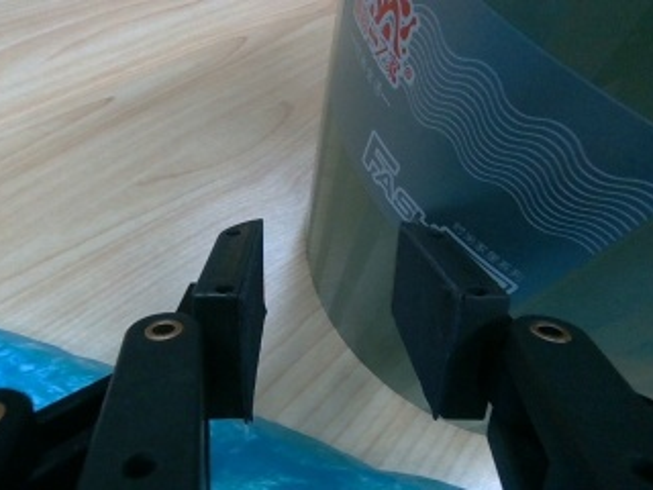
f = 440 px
Has the spot at (256, 211) got more than 37 cm of space between it and the camera?
=> no
Which lies at a shorter distance from the camera: the spot at (390, 176) or the spot at (19, 199)? Answer in a sentence.
=> It looks like the spot at (390, 176) is nearer.
I'd like the distance from the camera to the spot at (531, 352). No need to be exact. Tell me briefly.
=> 7 cm from the camera.
